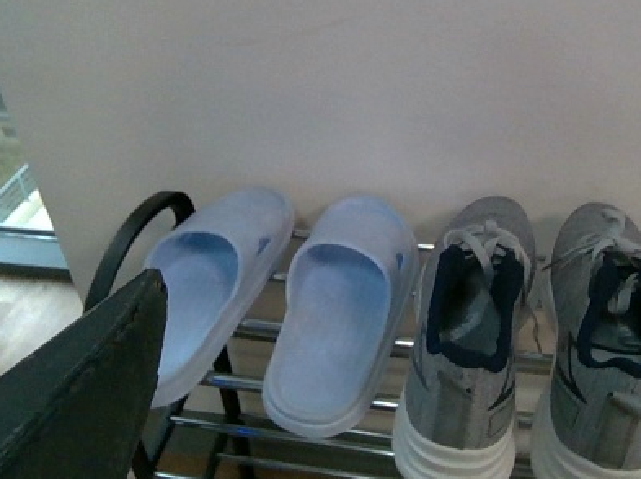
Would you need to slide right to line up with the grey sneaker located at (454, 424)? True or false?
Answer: True.
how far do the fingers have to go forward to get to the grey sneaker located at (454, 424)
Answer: About 18.5 centimetres, forward only.
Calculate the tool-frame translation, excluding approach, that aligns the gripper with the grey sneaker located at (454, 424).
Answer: Go 3.5 centimetres right and 27.9 centimetres down.
